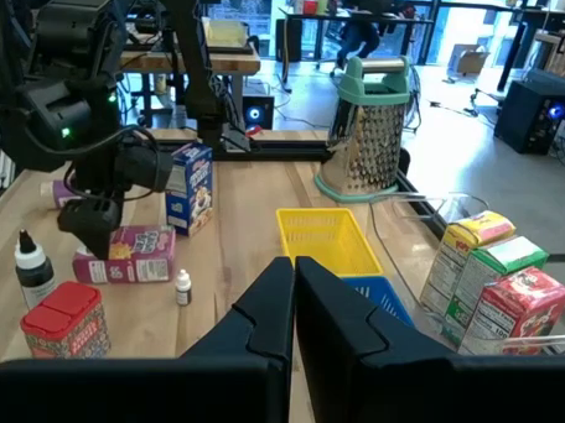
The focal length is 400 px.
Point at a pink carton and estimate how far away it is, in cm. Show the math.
Position in the image: (139, 262)
Opposite edges: (74, 256), (173, 253)
Apparent size = √((173 - 74)² + (256 - 253)²) = 99 px
Real size ≈ 12.5 cm
Distance from the camera = focal length × real size / apparent size = 400 × 12.5 / 99 = 50.5 cm
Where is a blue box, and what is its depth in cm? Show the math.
Position in the image: (188, 186)
Opposite edges: (188, 144), (188, 235)
Apparent size = 235 - 144 = 91 px
Real size ≈ 13.8 cm
Distance from the camera = focal length × real size / apparent size = 400 × 13.8 / 91 = 60.7 cm
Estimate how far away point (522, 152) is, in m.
3.133
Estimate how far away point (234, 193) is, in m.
0.740
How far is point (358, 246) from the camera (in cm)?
54.3
